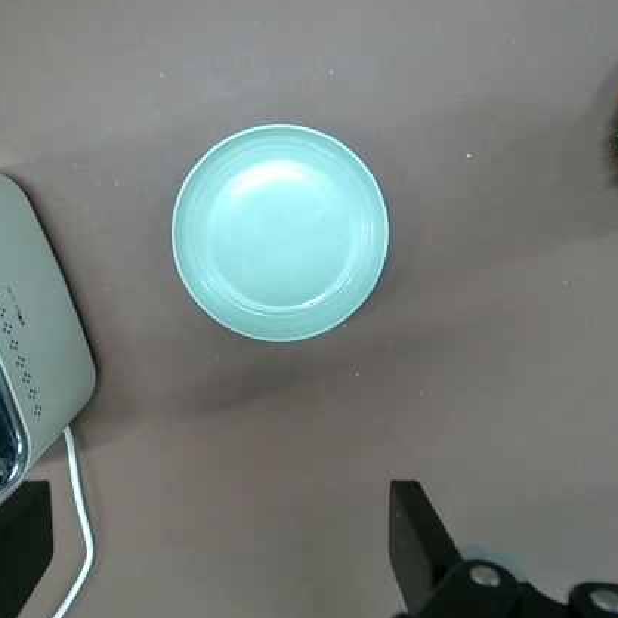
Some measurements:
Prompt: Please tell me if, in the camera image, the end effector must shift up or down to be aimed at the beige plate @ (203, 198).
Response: not in this picture

Prompt: How far back from the lens is the mint-green plate @ (283, 232)? [inches] Digits only.
Response: 21.4

